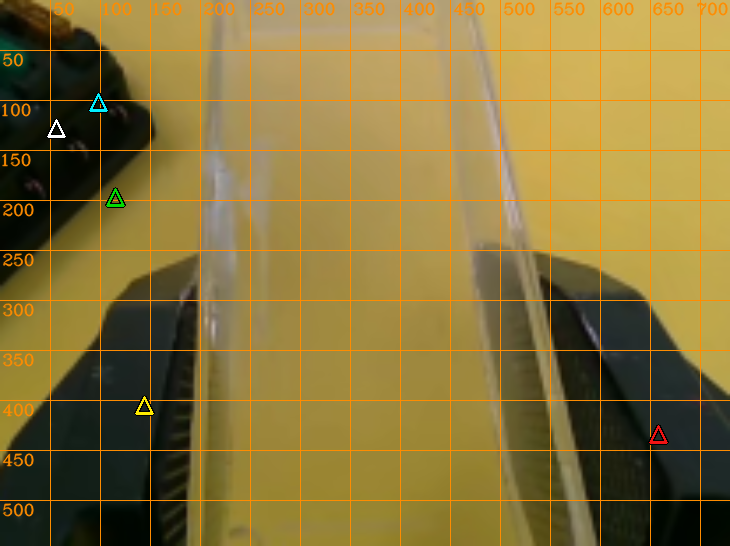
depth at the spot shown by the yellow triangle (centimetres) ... 6
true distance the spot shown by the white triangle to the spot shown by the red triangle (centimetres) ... 15
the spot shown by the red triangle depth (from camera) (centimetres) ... 7
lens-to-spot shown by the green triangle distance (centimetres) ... 19
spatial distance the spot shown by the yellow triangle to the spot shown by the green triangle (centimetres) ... 14
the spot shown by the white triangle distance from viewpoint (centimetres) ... 17
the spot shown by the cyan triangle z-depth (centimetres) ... 18
